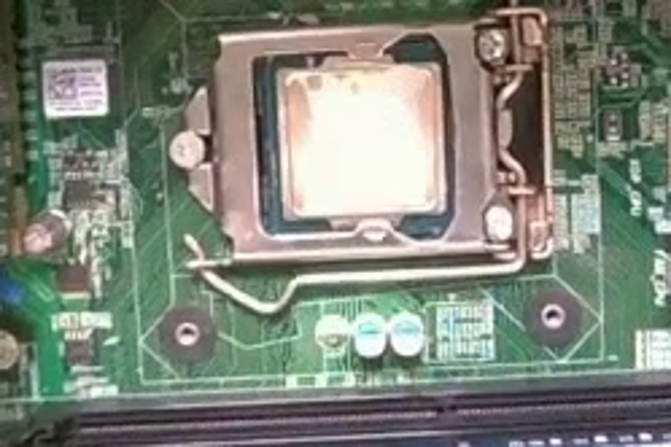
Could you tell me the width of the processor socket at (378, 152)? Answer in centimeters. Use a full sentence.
The estimated width of the processor socket at (378, 152) is 5.2 cm.

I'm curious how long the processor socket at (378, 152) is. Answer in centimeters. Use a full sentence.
Measured end to end, the processor socket at (378, 152) is approximately 7.3 cm.

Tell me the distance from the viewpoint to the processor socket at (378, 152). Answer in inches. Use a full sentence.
The estimated depth of the processor socket at (378, 152) from the camera is 8.3 in.

